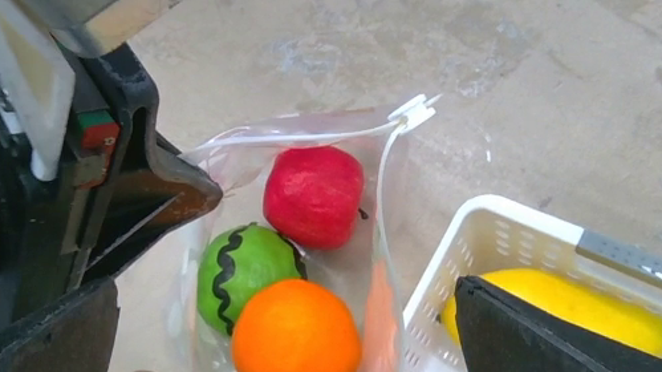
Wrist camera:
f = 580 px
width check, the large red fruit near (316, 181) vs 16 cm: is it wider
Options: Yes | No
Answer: No
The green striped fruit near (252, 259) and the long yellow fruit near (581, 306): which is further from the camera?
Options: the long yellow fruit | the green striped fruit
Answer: the green striped fruit
